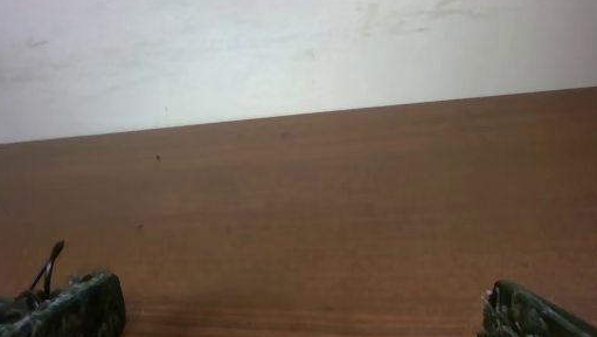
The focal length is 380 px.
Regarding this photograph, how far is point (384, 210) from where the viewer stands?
0.385 m

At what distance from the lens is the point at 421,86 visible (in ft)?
1.900

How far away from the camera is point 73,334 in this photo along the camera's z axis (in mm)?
77

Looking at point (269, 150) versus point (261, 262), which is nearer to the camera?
point (261, 262)

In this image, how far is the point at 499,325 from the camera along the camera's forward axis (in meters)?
0.089

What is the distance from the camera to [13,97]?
27.28 inches

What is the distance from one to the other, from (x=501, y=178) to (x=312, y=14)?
1.124 feet

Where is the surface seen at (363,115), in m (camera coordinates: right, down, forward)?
(0.103, -0.083, 0.589)

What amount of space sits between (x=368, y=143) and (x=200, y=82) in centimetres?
30.5

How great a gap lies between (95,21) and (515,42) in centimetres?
64.0

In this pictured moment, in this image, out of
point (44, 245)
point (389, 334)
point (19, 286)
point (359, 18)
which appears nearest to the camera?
point (389, 334)

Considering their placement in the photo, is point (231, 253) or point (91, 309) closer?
point (91, 309)

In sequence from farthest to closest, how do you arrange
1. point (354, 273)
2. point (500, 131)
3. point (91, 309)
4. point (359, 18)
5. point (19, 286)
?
1. point (359, 18)
2. point (500, 131)
3. point (19, 286)
4. point (354, 273)
5. point (91, 309)

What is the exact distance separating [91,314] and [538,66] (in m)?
0.628

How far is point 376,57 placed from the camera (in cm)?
56.8

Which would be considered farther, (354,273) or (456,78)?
(456,78)

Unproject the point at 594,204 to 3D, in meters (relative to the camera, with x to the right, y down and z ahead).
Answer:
(0.273, 0.033, 0.341)

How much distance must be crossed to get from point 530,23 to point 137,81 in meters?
0.614

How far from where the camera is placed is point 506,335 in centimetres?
8.5

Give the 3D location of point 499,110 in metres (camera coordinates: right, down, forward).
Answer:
(0.287, -0.083, 0.528)

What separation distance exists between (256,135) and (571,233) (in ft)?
1.383

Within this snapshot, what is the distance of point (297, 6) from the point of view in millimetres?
545

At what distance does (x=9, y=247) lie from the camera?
17.40 inches
